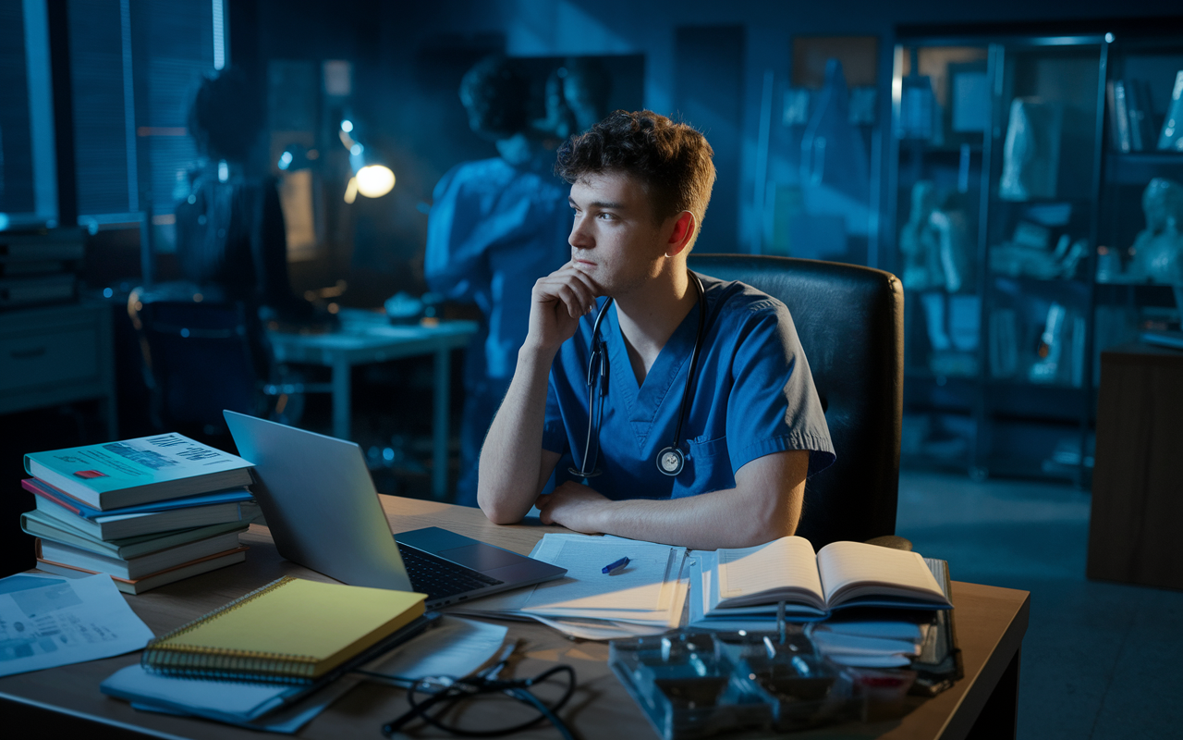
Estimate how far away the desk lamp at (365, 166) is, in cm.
414.8
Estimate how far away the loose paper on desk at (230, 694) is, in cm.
87.5
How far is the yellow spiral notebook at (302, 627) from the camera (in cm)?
94.7
